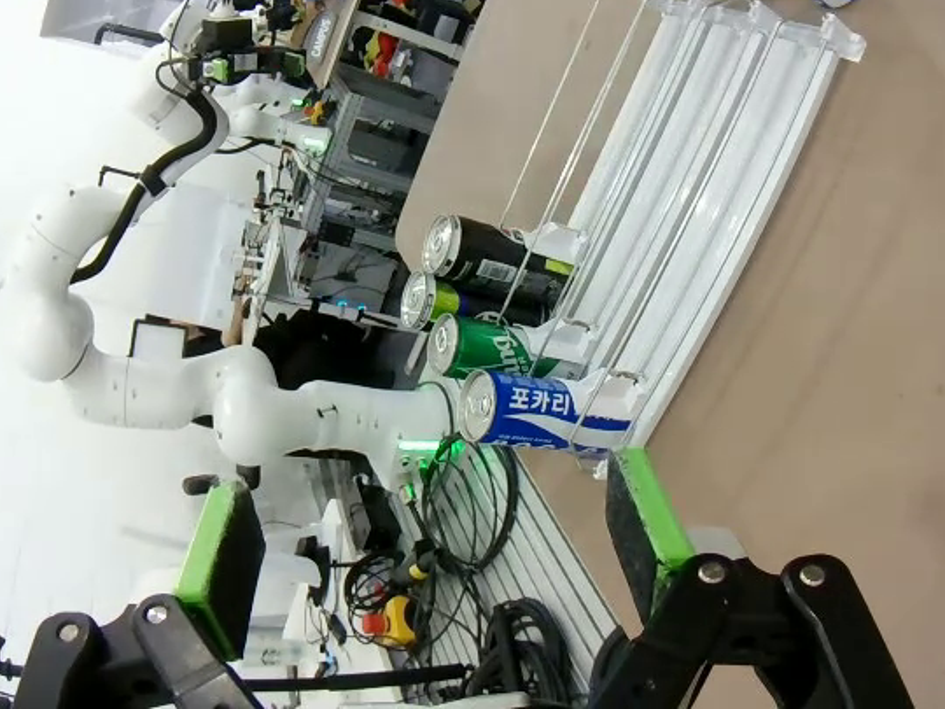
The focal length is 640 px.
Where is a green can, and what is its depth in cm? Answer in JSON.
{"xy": [466, 345], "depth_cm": 49.7}
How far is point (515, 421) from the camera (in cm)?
43.6
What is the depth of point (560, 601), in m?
0.740
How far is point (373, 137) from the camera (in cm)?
286.1
